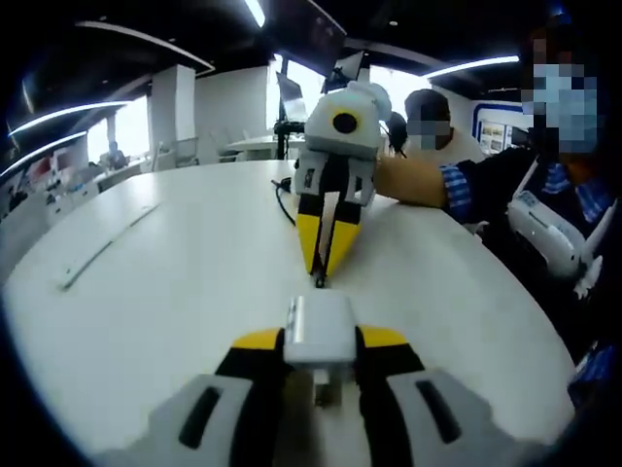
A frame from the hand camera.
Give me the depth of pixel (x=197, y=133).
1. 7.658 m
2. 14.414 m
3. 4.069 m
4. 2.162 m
3.

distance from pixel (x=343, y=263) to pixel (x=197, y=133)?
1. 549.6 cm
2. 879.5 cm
1.

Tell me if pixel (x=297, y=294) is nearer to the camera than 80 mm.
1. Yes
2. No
2.

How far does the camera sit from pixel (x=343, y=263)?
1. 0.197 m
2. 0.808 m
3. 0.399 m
1.

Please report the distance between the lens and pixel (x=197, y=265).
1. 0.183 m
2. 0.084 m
1.

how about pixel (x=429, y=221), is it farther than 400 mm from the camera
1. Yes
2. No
2.

